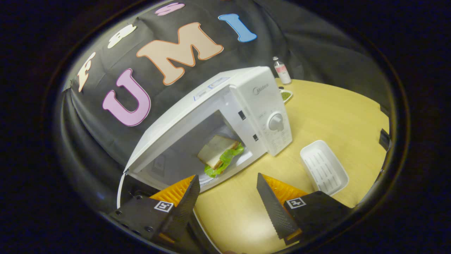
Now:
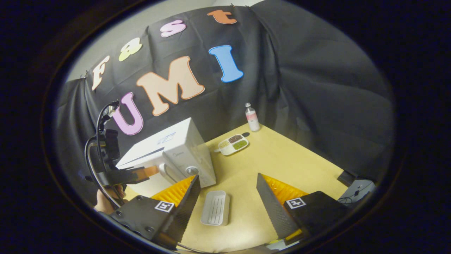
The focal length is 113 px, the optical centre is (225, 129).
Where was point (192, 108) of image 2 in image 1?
[214, 70]
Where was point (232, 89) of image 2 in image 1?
[249, 48]
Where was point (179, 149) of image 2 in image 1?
[263, 79]
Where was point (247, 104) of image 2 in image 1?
[275, 58]
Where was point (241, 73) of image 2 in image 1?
[254, 35]
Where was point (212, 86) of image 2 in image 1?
[230, 46]
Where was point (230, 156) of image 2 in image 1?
hidden
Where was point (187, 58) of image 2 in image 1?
[197, 23]
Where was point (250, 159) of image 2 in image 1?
[306, 108]
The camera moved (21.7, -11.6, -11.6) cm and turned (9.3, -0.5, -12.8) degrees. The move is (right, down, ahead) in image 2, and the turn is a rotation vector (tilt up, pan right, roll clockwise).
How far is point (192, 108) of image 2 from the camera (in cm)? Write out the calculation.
In image 1: (214, 70)
Lens distortion: too large to triangulate
Depth by eye ≈ 65.9 cm
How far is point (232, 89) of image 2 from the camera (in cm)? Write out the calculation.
In image 1: (249, 48)
Lens distortion: too large to triangulate
Depth by eye ≈ 68.2 cm
